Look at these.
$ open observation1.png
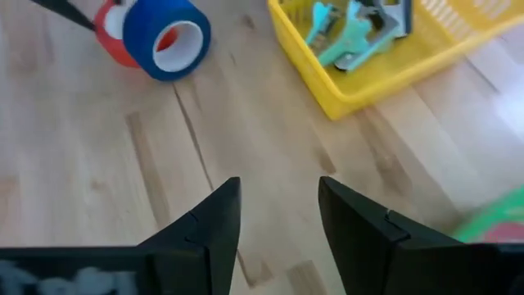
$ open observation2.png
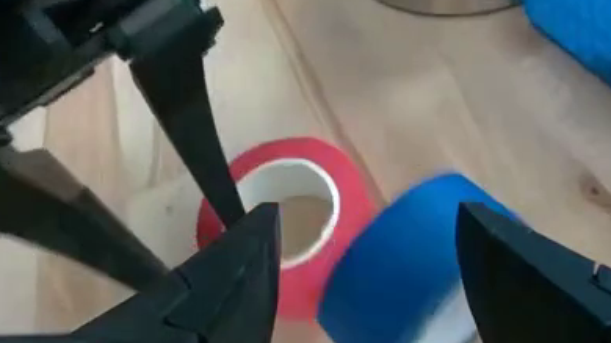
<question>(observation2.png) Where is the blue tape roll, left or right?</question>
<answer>right</answer>
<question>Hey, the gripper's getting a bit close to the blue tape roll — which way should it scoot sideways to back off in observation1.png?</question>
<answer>right</answer>
